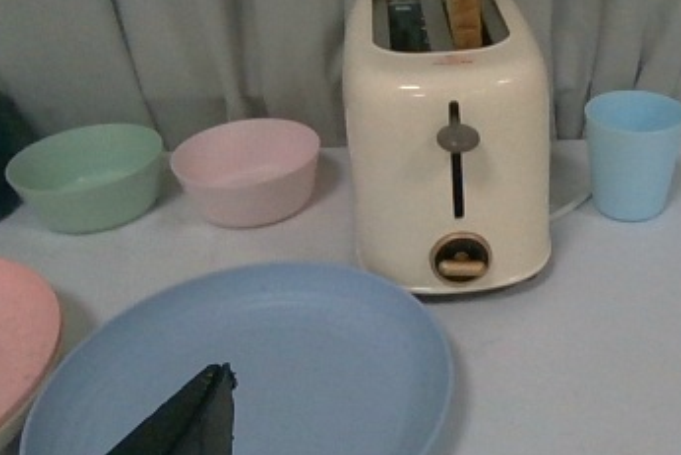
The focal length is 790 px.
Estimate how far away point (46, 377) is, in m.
0.450
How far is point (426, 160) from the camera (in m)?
0.472
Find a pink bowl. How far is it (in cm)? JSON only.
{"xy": [272, 184], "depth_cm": 60.0}
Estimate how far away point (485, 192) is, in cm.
48.6
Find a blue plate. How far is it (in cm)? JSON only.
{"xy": [343, 365], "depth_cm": 47.9}
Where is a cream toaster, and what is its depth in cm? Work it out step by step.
Pixel: (447, 123)
Endpoints: (347, 138), (548, 135)
Span in the image = sqrt((548 - 347)^2 + (138 - 135)^2) = 201 px
Real span: about 12.6 cm
Distance from the camera = focal length * real span / span in the image = 790 * 12.6 / 201 = 49.5 cm
